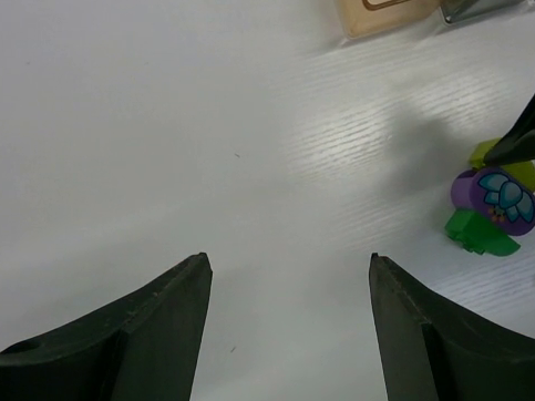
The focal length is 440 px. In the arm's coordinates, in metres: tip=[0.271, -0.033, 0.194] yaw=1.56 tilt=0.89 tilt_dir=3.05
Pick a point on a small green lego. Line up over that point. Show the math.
Small green lego: pixel (470, 229)
Going straight down, the gripper lands at: (274, 236)
Error right in the picture ≈ 0.148 m
Error up in the picture ≈ 0.004 m
Picture right, in the arm's axes = (cos(yaw), sin(yaw)) = (cos(1.56), sin(1.56)) = (0.011, 1.000)
Picture up, in the arm's axes = (-sin(yaw), cos(yaw)) = (-1.000, 0.011)
Move = error right × picture right + error up × picture up = 0.148 × (0.011, 1.000) + 0.004 × (-1.000, 0.011) = (-0.002, 0.148) m
Goal = tip + move = (0.271, -0.033) + (-0.002, 0.148) = (0.269, 0.115) m
Distance to move = √((-0.002)² + 0.148²) = 0.148 m
Lined up before the move (within 0.02 m)? 0.148 ≥ 0.02, so no
